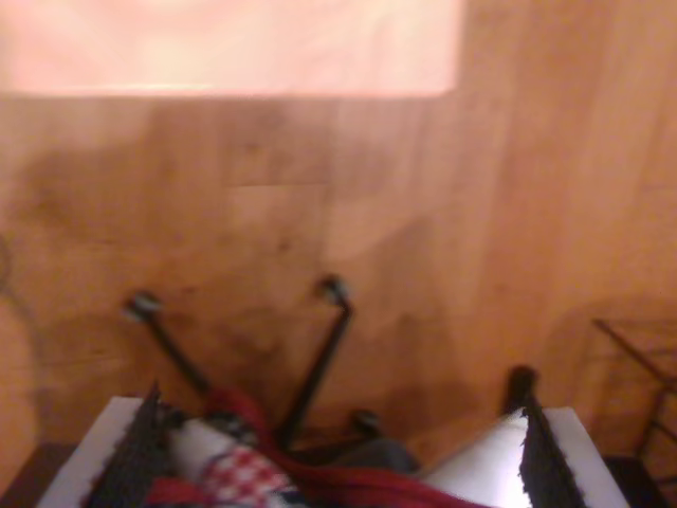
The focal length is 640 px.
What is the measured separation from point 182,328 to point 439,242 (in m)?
0.15

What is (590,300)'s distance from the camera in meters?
0.42

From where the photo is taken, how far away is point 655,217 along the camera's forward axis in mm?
402

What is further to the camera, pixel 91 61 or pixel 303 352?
pixel 303 352

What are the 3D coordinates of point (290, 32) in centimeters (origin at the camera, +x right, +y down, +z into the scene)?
(-2.4, -9.3, 27.4)

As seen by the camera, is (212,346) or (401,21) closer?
(401,21)

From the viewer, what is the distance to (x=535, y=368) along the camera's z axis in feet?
1.42

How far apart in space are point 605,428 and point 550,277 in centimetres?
16.1

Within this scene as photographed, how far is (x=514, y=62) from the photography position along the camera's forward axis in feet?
1.05

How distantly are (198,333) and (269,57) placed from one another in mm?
149

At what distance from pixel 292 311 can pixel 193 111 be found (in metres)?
0.12

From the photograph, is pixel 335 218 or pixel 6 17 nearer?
pixel 6 17

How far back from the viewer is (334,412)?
1.287 ft

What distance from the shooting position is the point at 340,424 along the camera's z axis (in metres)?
0.40

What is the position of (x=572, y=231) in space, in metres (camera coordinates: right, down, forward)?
(0.135, -0.012, 0.386)

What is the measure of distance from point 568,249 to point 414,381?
0.407 ft

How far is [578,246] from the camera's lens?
0.39 m

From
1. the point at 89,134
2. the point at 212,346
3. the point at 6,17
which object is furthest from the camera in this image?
the point at 212,346

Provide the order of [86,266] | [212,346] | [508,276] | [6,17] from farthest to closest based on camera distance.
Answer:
[508,276] > [212,346] > [86,266] > [6,17]

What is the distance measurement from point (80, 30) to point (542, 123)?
226 millimetres

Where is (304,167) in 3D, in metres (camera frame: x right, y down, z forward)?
(-0.021, -0.041, 0.315)

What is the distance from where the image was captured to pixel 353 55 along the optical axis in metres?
0.29

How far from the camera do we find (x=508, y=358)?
1.376ft
